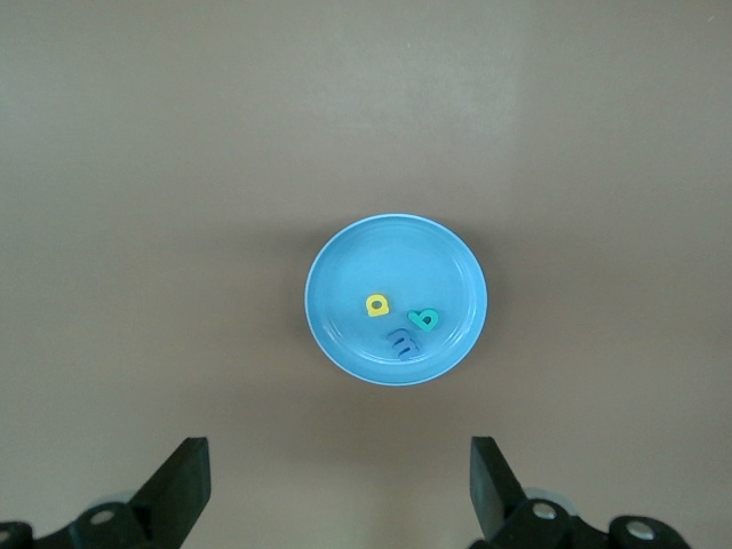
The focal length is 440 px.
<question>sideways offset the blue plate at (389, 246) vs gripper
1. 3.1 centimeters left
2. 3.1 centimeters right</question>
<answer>2</answer>
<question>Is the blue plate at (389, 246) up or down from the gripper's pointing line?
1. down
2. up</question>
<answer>2</answer>
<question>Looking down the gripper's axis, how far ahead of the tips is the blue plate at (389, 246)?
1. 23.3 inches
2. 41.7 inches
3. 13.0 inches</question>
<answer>3</answer>
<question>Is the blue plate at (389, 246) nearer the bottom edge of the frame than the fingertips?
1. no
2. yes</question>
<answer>1</answer>
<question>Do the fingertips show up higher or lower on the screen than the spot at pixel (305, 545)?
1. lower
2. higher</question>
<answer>2</answer>
